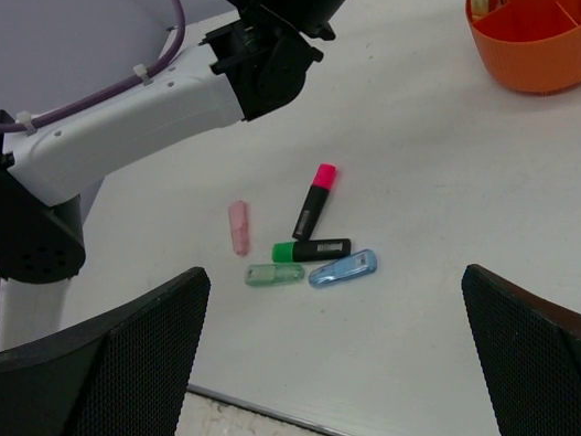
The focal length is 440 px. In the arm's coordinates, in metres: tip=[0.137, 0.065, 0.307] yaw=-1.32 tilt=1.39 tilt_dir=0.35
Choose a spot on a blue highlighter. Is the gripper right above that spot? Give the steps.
Blue highlighter: at (361, 264)
Spot straight below the gripper: (505, 373)
Gap right in the picture ≈ -0.133 m
Gap up in the picture ≈ 0.123 m
Picture right, in the arm's axes = (cos(yaw), sin(yaw)) = (cos(-1.32), sin(-1.32)) = (0.248, -0.969)
Picture up, in the arm's axes = (-sin(yaw), cos(yaw)) = (0.969, 0.248)
Move = gap right × picture right + gap up × picture up = -0.133 × (0.248, -0.969) + 0.123 × (0.969, 0.248) = (0.086, 0.159) m
Target = tip + move = (0.137, 0.065) + (0.086, 0.159) = (0.223, 0.224) m
Length of the move = √(0.086² + 0.159²) = 0.181 m
Lined up (within 0.02 m)? 0.181 ≥ 0.02, so no
